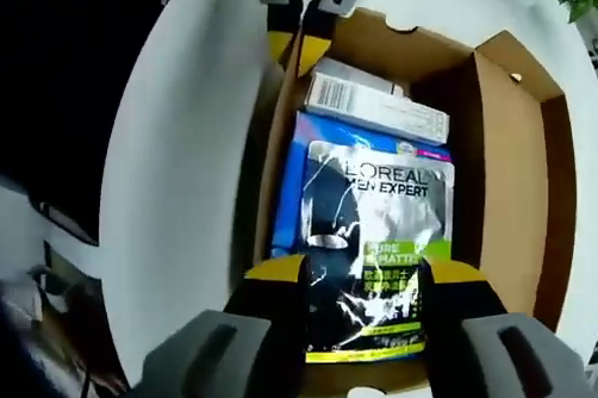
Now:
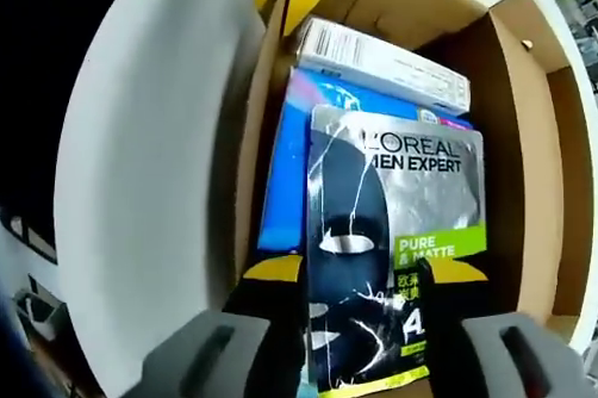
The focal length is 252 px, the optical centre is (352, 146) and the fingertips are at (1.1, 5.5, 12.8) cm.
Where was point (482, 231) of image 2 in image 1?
[447, 245]
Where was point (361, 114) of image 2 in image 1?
[347, 148]
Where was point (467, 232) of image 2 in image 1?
[430, 245]
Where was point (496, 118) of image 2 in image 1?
[472, 148]
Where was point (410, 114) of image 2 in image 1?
[390, 147]
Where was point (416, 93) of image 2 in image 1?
[397, 130]
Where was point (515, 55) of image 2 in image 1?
[498, 90]
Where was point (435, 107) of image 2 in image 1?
[415, 140]
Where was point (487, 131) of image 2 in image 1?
[465, 159]
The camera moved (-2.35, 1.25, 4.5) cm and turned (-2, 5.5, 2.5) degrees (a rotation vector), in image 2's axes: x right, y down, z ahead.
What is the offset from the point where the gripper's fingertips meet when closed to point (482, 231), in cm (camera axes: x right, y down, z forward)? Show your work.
Match in image 1: (447, 245)
Lens distortion: too large to triangulate
Depth by eye ≈ 14.3 cm
Right of the camera ≈ 8.6 cm
Down from the camera ≈ 5.6 cm
From the fingertips = (right, down, depth) - fingertips = (8.6, 5.6, 14.3) - (1.1, 5.5, 12.8) = (7.5, 0.1, 1.5) cm
If I closed now, would that point be between the fingertips? no
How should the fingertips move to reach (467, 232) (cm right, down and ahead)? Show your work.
Match in image 1: (430, 245)
Lens distortion: too large to triangulate
Depth by eye ≈ 13.9 cm
Right of the camera ≈ 7.2 cm
Down from the camera ≈ 5.4 cm
From the fingertips = (right, down, depth) - fingertips = (7.2, 5.4, 13.9) - (1.1, 5.5, 12.8) = (6.1, -0.1, 1.1) cm
If I closed now, would that point be between the fingertips? no
